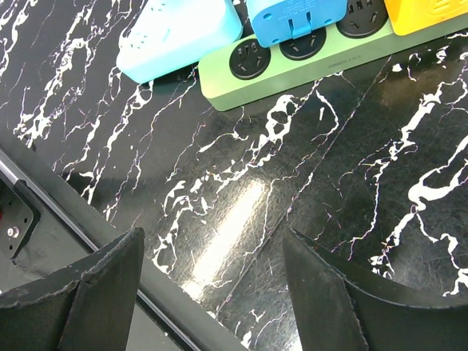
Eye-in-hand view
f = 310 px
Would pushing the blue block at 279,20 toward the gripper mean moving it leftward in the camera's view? Yes
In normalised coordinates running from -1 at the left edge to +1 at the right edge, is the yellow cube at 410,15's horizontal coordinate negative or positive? Positive
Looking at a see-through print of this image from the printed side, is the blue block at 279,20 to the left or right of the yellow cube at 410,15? Left
